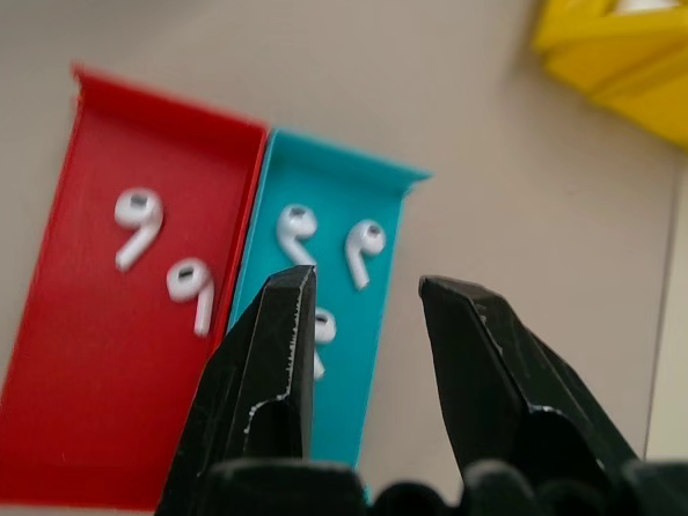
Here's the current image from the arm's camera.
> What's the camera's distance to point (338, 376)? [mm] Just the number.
211
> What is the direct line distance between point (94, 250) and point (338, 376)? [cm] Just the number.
11.8
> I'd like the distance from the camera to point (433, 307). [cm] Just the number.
9.5
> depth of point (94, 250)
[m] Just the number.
0.186
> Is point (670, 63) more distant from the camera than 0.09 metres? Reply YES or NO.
YES.
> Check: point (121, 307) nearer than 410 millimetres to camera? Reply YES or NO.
YES.
